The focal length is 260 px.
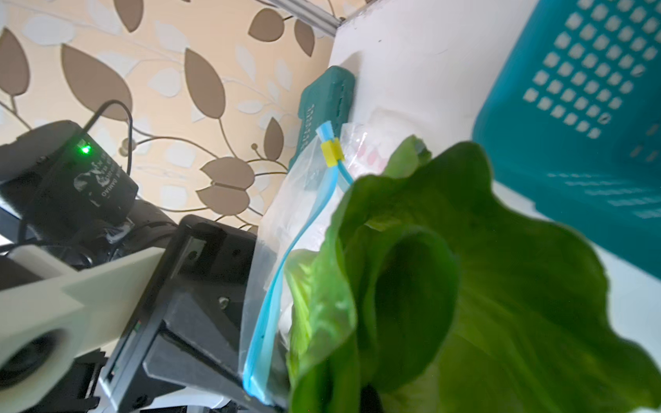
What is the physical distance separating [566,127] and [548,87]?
0.04 meters

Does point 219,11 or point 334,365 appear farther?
point 219,11

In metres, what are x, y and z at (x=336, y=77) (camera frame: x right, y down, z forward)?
(0.012, -0.245, 0.535)

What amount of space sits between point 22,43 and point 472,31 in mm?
821

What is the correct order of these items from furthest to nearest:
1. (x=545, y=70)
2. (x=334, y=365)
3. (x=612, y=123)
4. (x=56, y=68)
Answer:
(x=56, y=68)
(x=612, y=123)
(x=545, y=70)
(x=334, y=365)

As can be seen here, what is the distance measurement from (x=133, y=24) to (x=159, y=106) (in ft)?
0.53

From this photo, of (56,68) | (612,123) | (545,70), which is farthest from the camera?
(56,68)

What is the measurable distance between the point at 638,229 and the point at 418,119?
0.29 metres

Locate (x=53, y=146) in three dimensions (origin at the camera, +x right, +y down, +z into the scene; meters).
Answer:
(-0.180, -0.037, 0.169)

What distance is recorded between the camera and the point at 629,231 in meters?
0.12

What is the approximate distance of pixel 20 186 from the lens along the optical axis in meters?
0.16

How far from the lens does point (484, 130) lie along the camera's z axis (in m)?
0.18

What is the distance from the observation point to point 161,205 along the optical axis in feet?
2.25

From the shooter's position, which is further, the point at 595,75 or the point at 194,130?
the point at 194,130

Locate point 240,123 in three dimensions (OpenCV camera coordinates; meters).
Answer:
(-0.247, -0.212, 0.716)

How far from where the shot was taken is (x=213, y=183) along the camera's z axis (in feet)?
2.37

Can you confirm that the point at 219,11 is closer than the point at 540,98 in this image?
No

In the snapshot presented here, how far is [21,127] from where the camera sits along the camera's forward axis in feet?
1.78

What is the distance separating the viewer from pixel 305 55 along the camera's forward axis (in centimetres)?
74.6

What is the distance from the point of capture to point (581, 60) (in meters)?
0.17

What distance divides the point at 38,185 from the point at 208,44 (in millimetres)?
616

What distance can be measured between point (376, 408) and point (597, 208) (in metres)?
0.14

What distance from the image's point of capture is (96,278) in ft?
0.42
